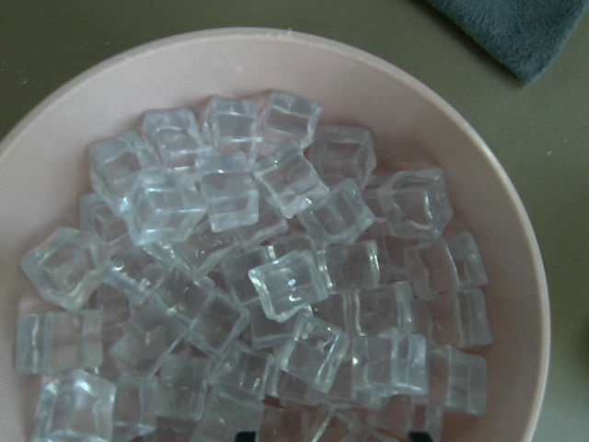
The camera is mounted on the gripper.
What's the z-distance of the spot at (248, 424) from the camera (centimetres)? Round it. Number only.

19

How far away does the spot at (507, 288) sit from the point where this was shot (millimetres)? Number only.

162

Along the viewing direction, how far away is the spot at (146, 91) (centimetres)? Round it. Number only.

15

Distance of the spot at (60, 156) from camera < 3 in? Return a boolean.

False

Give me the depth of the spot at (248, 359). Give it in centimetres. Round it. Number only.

18

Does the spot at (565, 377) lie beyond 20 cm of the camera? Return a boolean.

True

